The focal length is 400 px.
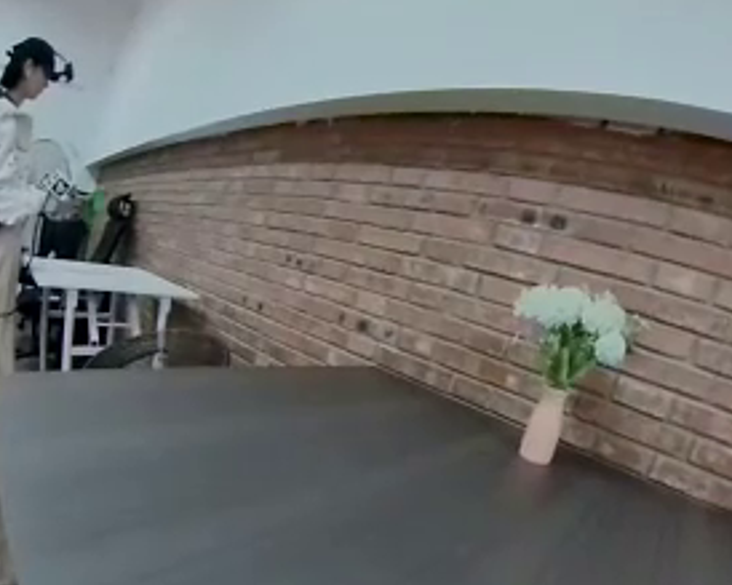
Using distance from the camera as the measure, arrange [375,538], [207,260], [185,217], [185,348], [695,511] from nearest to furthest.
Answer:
[375,538] → [695,511] → [185,348] → [207,260] → [185,217]

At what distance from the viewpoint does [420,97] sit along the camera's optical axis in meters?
0.981

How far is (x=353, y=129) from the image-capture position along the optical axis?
1286 millimetres

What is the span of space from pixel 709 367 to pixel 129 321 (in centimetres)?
189.0

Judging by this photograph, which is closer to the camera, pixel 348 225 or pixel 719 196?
pixel 719 196

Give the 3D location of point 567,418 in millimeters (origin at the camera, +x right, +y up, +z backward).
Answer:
(395, -241, -706)

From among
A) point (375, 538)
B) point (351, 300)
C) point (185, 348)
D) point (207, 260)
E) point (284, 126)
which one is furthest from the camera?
point (207, 260)

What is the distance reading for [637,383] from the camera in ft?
2.055

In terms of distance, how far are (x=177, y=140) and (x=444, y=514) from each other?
2.301 metres

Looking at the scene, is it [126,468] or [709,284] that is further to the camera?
[709,284]

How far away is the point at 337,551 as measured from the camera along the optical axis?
11.77 inches

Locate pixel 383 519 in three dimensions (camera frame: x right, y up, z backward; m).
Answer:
(0.007, -0.218, -0.357)

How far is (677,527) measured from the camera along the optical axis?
15.35 inches

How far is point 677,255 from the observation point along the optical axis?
0.619 m

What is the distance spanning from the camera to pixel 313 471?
1.425 feet

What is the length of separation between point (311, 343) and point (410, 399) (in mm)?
529

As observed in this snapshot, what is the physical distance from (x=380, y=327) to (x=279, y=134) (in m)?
0.908

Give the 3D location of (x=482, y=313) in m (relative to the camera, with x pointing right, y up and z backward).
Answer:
(0.254, -0.042, -0.883)

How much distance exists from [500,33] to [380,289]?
0.670 meters

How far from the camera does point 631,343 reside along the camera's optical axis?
64.8 centimetres

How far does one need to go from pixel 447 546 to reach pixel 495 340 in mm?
584

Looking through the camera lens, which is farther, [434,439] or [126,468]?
[434,439]

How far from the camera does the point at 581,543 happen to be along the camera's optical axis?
1.116ft
